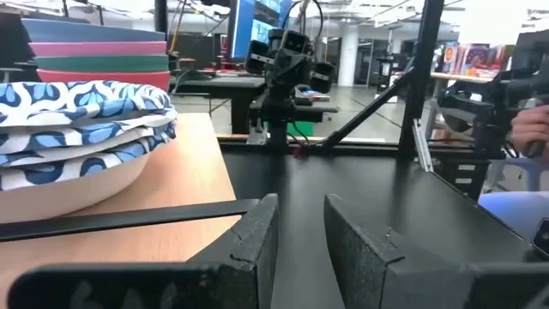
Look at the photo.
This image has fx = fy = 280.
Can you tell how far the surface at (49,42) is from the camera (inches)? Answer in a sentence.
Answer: The surface at (49,42) sits about 11.3 in away.
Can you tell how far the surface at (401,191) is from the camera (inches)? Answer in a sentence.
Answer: The surface at (401,191) sits about 21.9 in away.
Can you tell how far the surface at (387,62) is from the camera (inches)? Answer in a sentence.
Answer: The surface at (387,62) sits about 170.3 in away.
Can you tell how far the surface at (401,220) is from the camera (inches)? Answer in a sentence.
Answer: The surface at (401,220) sits about 18.0 in away.
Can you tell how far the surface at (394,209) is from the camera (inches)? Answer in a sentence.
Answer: The surface at (394,209) sits about 19.2 in away.
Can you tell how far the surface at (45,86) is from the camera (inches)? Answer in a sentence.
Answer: The surface at (45,86) sits about 9.4 in away.
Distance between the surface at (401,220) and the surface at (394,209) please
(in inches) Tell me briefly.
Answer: Roughly 1.3 in in a straight line.
